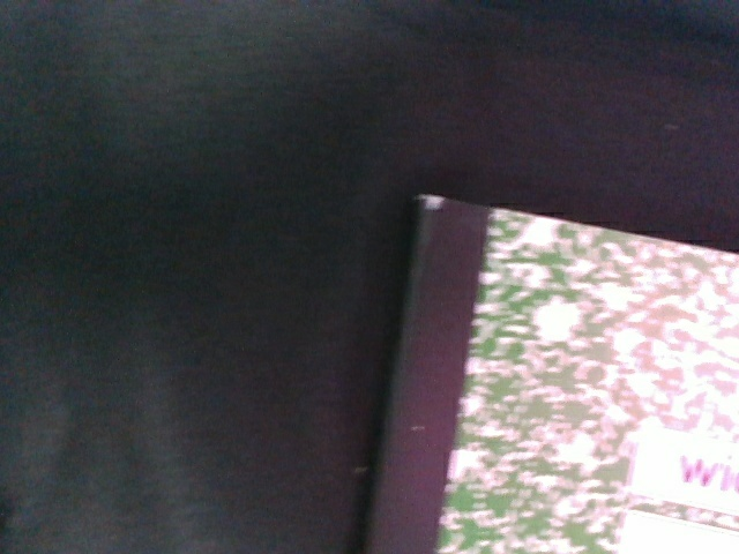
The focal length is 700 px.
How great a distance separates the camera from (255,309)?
186 mm

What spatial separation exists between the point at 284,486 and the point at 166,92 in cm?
10.8

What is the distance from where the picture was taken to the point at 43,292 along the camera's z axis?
18.6 centimetres

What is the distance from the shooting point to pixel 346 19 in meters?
0.185

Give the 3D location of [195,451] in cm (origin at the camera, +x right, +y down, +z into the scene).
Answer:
(-4.6, 4.6, 18.6)

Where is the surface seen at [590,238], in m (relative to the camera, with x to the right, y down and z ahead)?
(0.056, -0.010, 0.179)

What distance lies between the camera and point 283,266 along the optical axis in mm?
186

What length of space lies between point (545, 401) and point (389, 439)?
41 mm

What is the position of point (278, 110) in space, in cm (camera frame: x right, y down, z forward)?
(-2.4, -4.4, 18.5)

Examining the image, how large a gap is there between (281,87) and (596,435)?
121mm

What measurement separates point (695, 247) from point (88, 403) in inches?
6.38

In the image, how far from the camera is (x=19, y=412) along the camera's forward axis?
187 millimetres

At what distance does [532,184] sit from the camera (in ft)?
0.608

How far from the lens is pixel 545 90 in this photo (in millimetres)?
186

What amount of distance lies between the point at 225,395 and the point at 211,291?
0.091ft

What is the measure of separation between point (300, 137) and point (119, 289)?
0.062 meters

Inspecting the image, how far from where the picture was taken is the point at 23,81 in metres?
0.186

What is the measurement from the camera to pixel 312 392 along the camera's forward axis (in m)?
0.186
